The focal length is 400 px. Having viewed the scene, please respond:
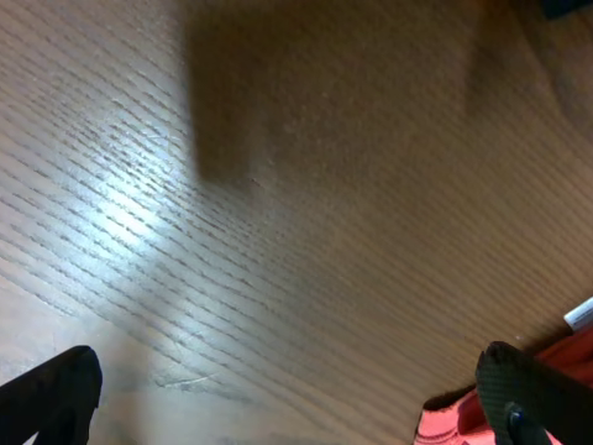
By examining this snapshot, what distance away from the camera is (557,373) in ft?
0.257

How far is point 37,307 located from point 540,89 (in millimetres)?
215

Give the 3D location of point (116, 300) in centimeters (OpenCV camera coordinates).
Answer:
(-7.5, 3.3, 16.6)

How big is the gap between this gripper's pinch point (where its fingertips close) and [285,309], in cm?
8.1

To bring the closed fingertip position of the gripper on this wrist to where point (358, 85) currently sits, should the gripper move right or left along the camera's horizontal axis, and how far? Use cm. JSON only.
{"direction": "right", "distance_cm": 2.4}

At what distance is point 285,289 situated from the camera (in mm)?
172

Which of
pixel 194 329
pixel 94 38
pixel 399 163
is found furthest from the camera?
pixel 194 329

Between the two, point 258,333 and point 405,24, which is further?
point 258,333

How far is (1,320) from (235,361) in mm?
100

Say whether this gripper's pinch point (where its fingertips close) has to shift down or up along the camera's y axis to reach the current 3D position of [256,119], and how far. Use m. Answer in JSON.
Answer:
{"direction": "up", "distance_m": 0.070}

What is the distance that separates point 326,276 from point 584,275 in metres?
0.120

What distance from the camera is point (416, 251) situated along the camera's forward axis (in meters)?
0.170

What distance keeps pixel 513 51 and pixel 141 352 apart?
191mm

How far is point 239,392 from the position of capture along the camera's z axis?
0.192m

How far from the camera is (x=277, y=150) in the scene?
0.483 feet

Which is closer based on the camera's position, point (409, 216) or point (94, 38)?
point (94, 38)

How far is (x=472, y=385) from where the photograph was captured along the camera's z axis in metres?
0.206

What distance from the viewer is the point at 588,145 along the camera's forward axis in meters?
0.158

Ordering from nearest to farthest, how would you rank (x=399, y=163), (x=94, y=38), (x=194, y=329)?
(x=94, y=38) → (x=399, y=163) → (x=194, y=329)

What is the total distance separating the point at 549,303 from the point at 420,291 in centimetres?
6.5

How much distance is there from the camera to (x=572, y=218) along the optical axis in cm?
17.1

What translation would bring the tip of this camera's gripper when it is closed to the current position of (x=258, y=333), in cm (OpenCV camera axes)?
(-1.4, 1.6, 8.4)

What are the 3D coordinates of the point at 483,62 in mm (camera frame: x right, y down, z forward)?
(66, -56, 142)

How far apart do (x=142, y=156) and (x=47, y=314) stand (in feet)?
0.270

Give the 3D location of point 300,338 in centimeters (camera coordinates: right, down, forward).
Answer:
(0.2, 5.3, 18.3)

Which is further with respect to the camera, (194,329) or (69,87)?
(194,329)

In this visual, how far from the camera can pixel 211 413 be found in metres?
0.196
